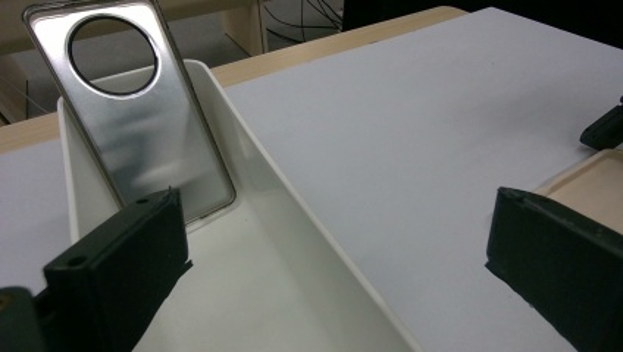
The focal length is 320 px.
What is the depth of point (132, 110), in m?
0.221
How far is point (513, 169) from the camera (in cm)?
29.7
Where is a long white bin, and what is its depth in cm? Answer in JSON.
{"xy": [274, 294], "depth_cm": 21.1}
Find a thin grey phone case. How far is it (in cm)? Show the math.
Location: (143, 128)
Endpoints: (78, 129), (188, 79)
Size in pixels = √((188 - 78)² + (129 - 79)²) = 121 px
Real size ≈ 7.9 cm
Depth = focal length × real size / size in pixels = 320 × 7.9 / 121 = 20.9 cm
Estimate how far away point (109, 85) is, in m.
0.220
